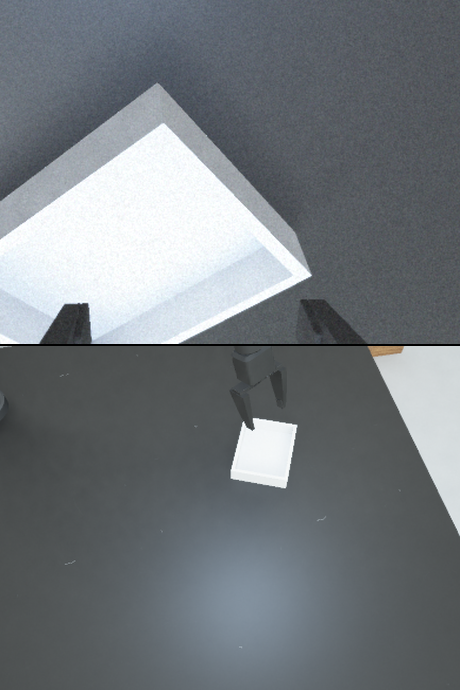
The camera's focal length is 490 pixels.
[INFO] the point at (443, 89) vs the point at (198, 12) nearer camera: The point at (198, 12)
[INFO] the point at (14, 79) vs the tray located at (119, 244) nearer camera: The point at (14, 79)
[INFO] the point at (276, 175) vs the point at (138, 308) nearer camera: The point at (276, 175)
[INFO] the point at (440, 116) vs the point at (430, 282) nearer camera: The point at (440, 116)
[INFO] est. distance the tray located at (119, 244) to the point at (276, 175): 2.7 inches
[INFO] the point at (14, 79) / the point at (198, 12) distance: 2.3 inches
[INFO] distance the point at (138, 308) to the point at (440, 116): 5.8 inches
